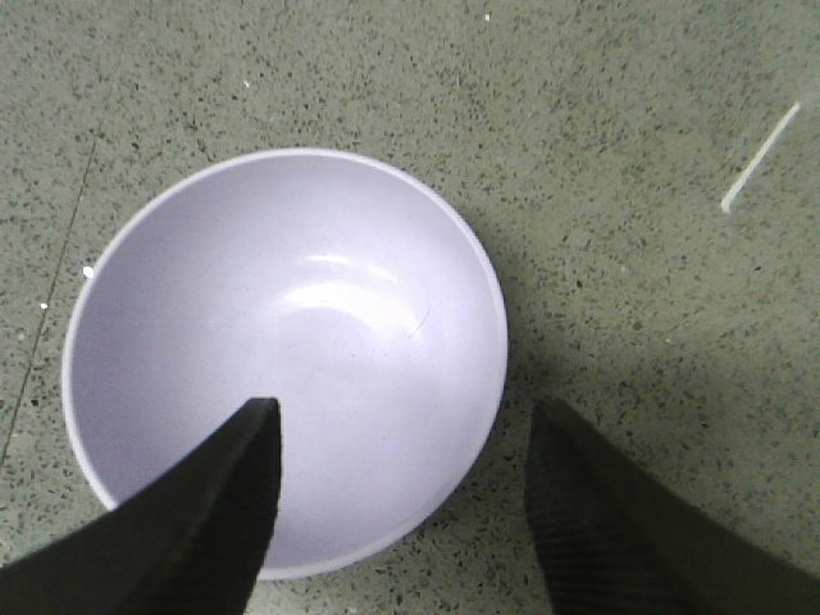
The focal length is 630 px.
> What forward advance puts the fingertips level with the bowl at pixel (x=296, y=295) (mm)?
Around 125 mm forward.
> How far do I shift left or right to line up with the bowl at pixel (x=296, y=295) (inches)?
About 1.7 in to the left, I think.
